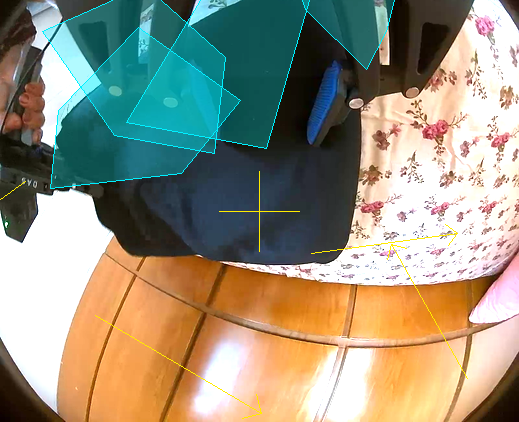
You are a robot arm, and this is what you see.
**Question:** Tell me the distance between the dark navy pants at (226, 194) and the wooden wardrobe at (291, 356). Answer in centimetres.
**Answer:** 45.3 cm or so.

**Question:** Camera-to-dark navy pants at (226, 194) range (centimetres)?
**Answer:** The dark navy pants at (226, 194) sit about 16.0 cm away.

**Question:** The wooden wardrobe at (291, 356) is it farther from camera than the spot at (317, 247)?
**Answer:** Yes

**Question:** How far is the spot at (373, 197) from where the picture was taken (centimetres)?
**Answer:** Roughly 20.5 cm.

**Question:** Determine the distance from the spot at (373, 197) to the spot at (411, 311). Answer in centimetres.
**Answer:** The distance is about 40.6 cm.

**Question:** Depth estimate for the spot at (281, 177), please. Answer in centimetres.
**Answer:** Estimated at 14.5 cm.

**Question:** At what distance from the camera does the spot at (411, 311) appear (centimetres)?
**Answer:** It's 33.6 cm away.

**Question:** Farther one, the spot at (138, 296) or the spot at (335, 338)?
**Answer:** The spot at (138, 296) is more distant.

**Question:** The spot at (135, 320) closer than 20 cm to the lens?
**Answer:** No

